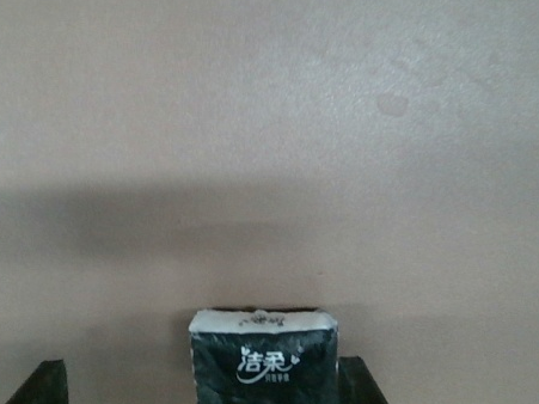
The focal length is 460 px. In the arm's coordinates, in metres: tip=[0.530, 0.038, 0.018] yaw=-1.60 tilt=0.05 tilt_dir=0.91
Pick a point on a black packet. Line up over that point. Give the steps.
Black packet: at (263, 401)
Where the gripper would land: (203, 367)
Error right in the image ≈ 0.021 m
Error up in the image ≈ -0.010 m
Image right, in the arm's axes = (cos(yaw), sin(yaw)) = (cos(-1.60), sin(-1.60)) = (-0.029, -1.000)
Image up, in the arm's axes = (-sin(yaw), cos(yaw)) = (1.000, -0.029)
Move = error right × image right + error up × image up = 0.021 × (-0.029, -1.000) + (-0.010) × (1.000, -0.029) = (-0.011, -0.021) m
Goal = tip + move = (0.530, 0.038) + (-0.011, -0.021) = (0.519, 0.017) m
Distance to move = √((-0.011)² + (-0.021)²) = 0.024 m
Lined up already (within 0.02 m)? 0.024 ≥ 0.02, so no
